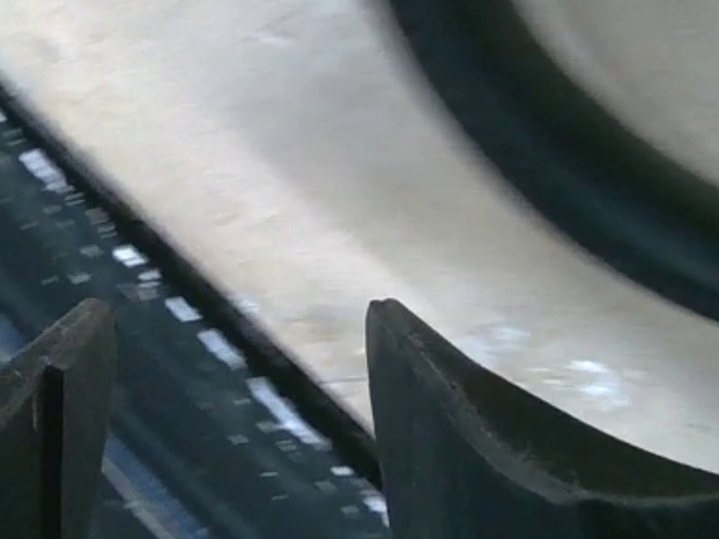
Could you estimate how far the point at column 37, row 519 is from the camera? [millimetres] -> 92 millimetres
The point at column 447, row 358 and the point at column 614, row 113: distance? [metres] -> 0.069 metres
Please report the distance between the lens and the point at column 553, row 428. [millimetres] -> 92 millimetres
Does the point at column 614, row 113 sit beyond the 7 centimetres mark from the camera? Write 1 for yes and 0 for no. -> 1
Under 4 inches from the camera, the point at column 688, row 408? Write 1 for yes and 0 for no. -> 0
